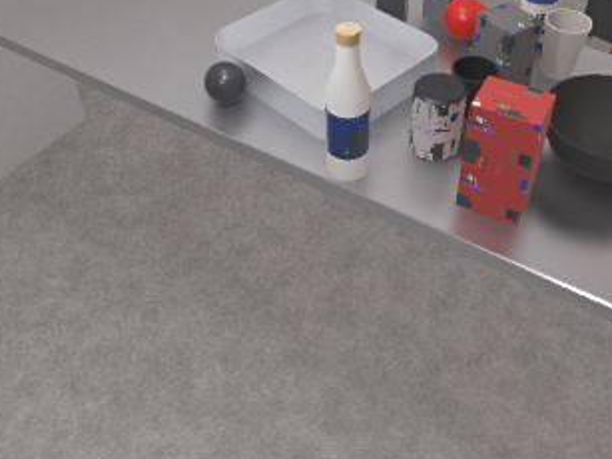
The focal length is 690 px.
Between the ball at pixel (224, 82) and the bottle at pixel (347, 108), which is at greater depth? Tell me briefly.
Probably the ball.
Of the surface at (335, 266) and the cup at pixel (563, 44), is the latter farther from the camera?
No
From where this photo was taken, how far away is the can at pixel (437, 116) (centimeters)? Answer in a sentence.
The can at pixel (437, 116) sits about 92.4cm away.
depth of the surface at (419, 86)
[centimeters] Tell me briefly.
93.1cm or so.
